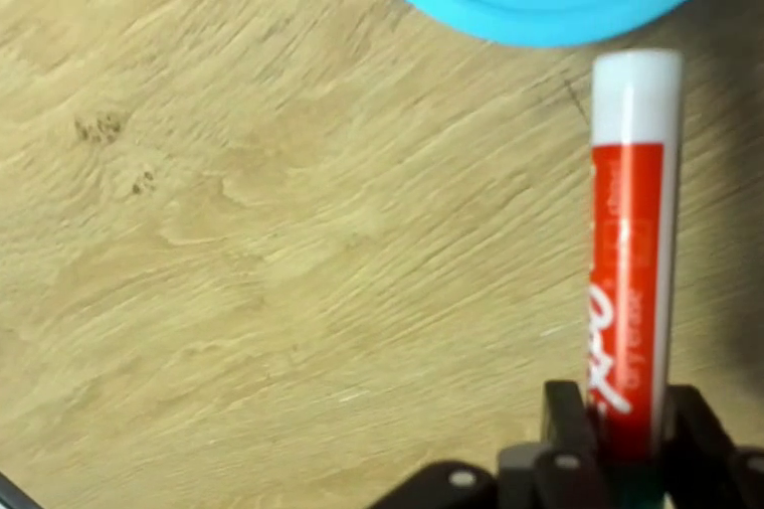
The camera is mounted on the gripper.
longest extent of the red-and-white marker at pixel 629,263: 8 centimeters
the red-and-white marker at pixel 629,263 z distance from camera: 14 centimeters
